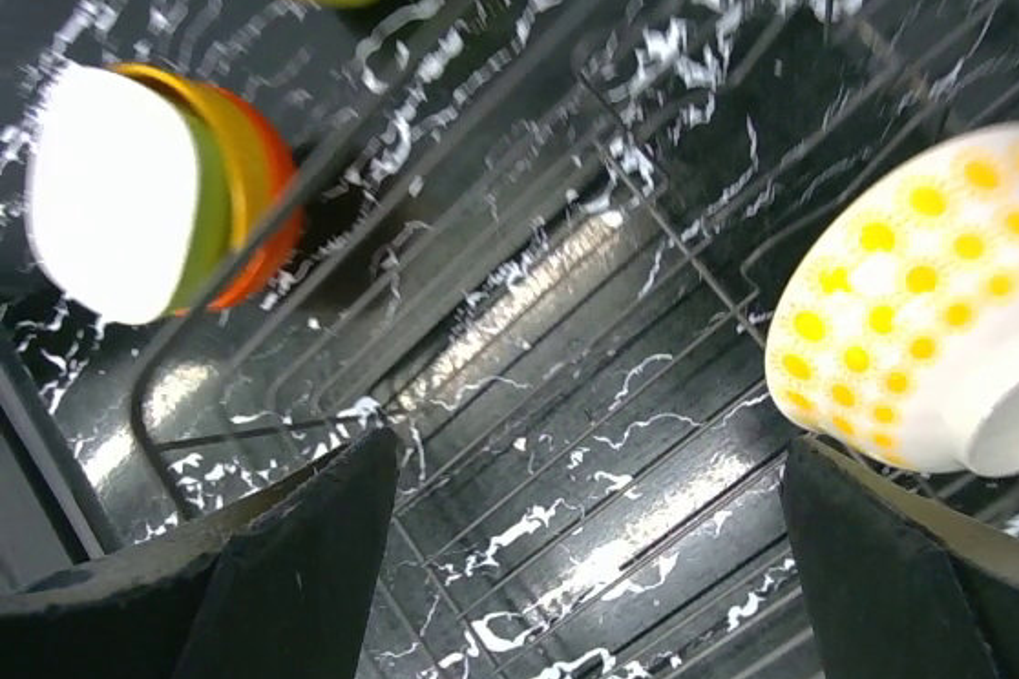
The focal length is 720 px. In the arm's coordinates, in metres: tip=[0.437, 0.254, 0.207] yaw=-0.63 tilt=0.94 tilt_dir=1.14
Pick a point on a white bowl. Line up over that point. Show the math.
White bowl: at (112, 187)
Going straight down, the gripper lands at: (698, 417)
Error right in the image ≈ -0.239 m
Error up in the image ≈ 0.103 m
Image right, in the arm's axes = (cos(yaw), sin(yaw)) = (cos(-0.63), sin(-0.63)) = (0.808, -0.589)
Image up, in the arm's axes = (-sin(yaw), cos(yaw)) = (0.589, 0.808)
Move = error right × image right + error up × image up = -0.239 × (0.808, -0.589) + 0.103 × (0.589, 0.808) = (-0.132, 0.224) m
Goal = tip + move = (0.437, 0.254) + (-0.132, 0.224) = (0.305, 0.478) m
Length of the move = √((-0.132)² + 0.224²) = 0.260 m
Lined up before the move (within 0.02 m)? 0.260 ≥ 0.02, so no
